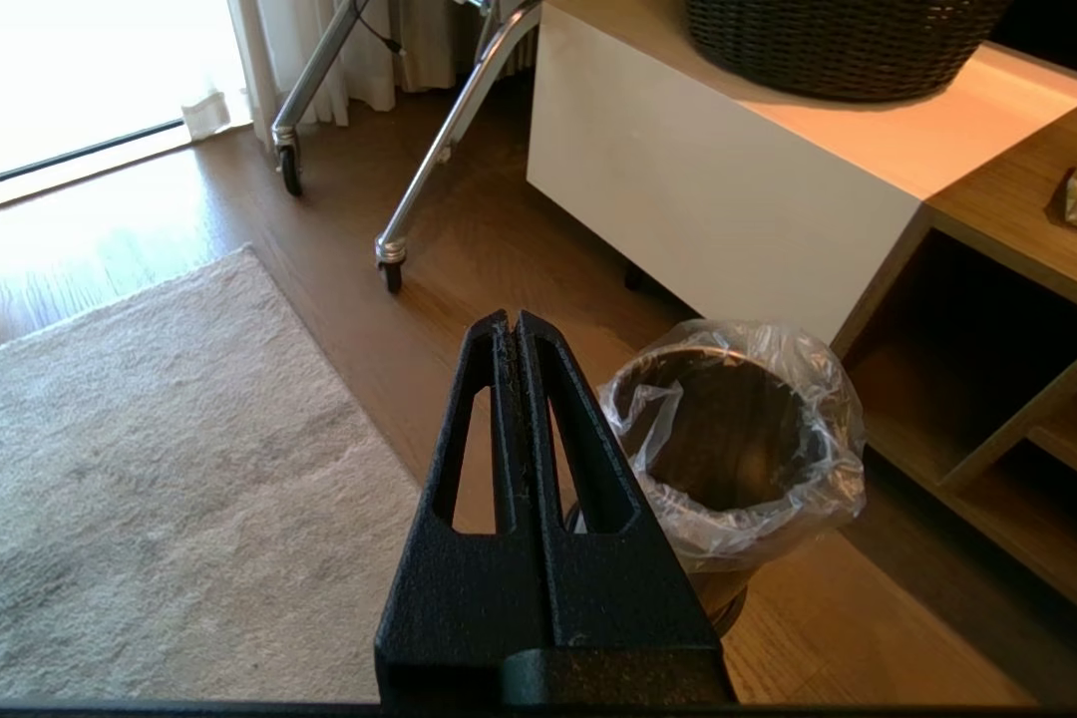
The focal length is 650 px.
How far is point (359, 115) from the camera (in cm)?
155.9
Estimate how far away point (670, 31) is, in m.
0.855
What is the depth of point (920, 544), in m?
0.837
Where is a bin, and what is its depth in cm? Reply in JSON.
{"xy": [729, 438], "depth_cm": 69.2}
